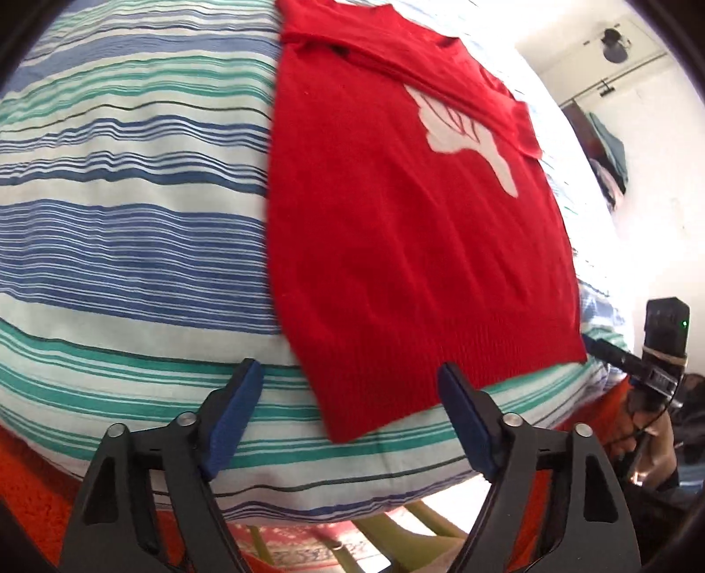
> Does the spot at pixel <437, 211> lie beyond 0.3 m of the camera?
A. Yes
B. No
B
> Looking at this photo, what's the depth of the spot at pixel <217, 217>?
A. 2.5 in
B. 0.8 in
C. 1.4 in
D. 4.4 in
D
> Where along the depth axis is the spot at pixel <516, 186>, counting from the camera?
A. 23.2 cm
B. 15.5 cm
A
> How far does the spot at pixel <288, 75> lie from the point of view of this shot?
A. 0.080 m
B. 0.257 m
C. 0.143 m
C
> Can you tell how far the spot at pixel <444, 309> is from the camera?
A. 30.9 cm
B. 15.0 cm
B
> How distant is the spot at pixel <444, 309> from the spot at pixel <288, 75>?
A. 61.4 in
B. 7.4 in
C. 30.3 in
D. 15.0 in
B
